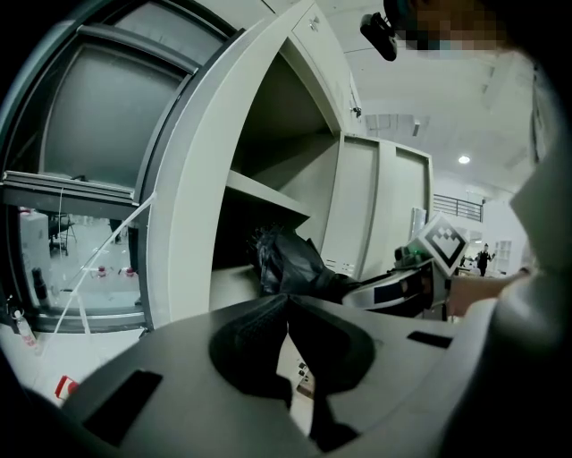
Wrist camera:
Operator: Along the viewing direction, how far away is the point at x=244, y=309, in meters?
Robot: 0.077 meters
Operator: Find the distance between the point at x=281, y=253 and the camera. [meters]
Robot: 0.179 meters
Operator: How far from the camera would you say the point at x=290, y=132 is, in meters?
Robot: 0.356 meters
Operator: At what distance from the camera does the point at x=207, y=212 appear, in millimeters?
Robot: 82 millimeters
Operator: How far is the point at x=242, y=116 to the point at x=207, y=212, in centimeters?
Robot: 7.8 centimeters
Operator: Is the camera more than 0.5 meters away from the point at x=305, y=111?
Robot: no
